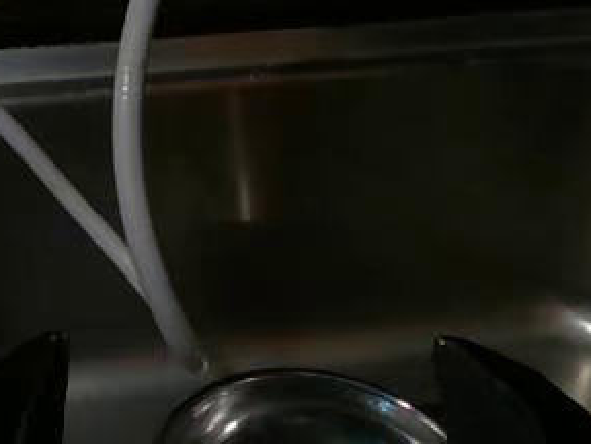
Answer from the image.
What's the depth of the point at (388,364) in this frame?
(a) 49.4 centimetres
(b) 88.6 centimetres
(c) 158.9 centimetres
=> a
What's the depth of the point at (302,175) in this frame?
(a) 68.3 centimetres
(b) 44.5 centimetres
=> b
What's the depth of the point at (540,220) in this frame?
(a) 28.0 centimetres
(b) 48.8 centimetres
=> b
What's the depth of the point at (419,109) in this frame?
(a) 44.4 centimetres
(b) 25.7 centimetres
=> a
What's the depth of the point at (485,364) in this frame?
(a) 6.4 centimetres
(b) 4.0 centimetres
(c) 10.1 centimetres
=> c
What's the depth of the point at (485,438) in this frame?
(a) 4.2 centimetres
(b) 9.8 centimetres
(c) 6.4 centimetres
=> b
